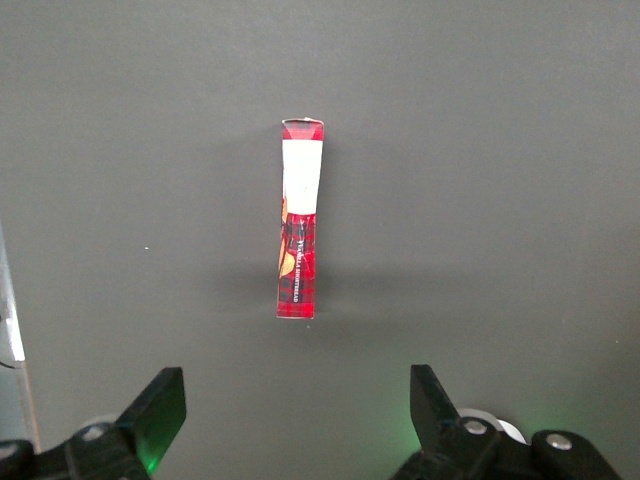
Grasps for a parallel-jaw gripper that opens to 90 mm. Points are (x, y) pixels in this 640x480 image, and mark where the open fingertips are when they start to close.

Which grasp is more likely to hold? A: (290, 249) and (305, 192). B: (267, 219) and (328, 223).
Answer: B

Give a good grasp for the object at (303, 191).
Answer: [[272, 219], [323, 222]]

